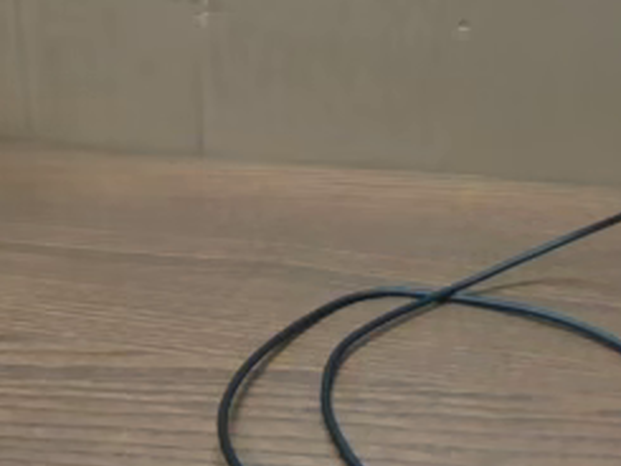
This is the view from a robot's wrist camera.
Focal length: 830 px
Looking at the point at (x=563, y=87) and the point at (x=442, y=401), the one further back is the point at (x=563, y=87).
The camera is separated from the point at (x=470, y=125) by 619 millimeters.
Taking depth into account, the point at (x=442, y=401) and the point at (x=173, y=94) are 350 millimeters apart.
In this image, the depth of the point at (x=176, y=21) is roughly 616 millimeters.
